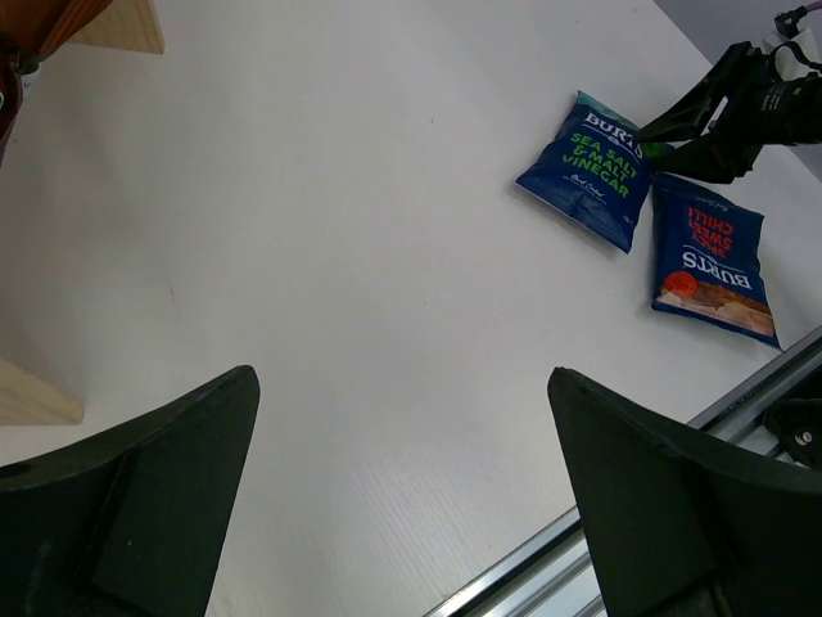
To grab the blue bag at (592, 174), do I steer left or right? right
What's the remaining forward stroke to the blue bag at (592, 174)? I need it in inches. 14.5in
